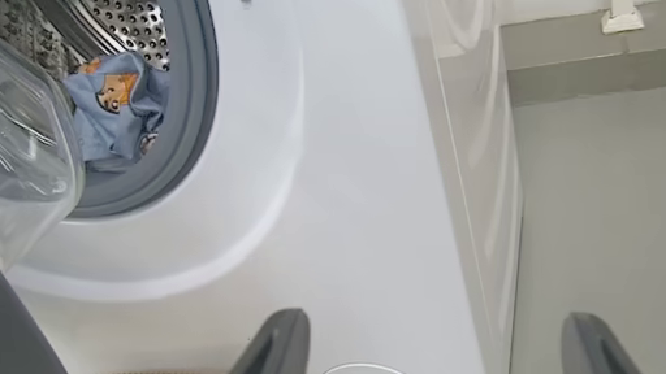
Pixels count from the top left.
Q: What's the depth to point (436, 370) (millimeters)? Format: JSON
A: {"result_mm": 523}
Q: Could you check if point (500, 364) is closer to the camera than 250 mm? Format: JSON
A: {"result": false}
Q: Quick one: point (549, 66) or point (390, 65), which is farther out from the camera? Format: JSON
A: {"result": "point (549, 66)"}
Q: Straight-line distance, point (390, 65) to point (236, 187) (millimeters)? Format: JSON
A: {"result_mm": 161}
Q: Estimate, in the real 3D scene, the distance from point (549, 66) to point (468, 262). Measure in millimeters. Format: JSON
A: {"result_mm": 647}
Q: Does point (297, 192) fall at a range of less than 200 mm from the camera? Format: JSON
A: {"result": false}
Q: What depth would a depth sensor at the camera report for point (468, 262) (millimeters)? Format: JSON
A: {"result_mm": 480}
